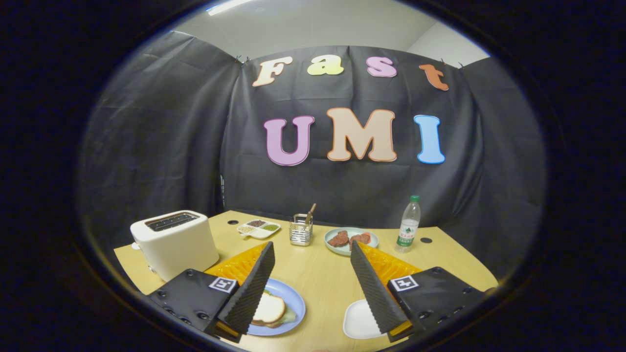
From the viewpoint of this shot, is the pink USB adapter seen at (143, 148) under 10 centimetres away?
I can't answer that: there isn't a pink USB adapter in the photo.

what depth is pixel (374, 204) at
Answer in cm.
approx. 84.5 centimetres

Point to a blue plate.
(297, 300)

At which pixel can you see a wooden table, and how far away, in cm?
(323, 279), 36.5 centimetres

